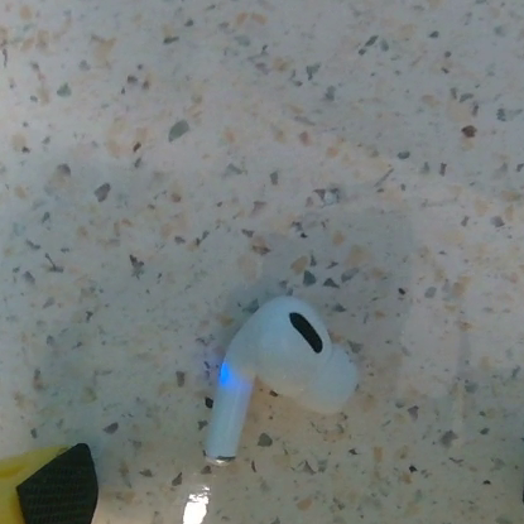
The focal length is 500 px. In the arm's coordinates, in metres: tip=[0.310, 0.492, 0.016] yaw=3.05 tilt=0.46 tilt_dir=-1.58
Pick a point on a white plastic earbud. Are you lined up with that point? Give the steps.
White plastic earbud: pixel (284, 349)
Where the gripper would land: (312, 469)
Gap right in the image ≈ -0.004 m
Gap up in the image ≈ 0.025 m
Image right, in the arm's axes = (cos(yaw), sin(yaw)) = (cos(3.05), sin(3.05)) = (-0.996, 0.091)
Image up, in the arm's axes = (-sin(yaw), cos(yaw)) = (-0.091, -0.996)
Move = gap right × image right + gap up × image up = -0.004 × (-0.996, 0.091) + 0.025 × (-0.091, -0.996) = (0.002, -0.025) m
New position = tip + move = (0.310, 0.492) + (0.002, -0.025) = (0.312, 0.467) m
Distance to move = √(0.002² + (-0.025)²) = 0.025 m
Lined up (within 0.02 m)? 0.025 ≥ 0.02, so no
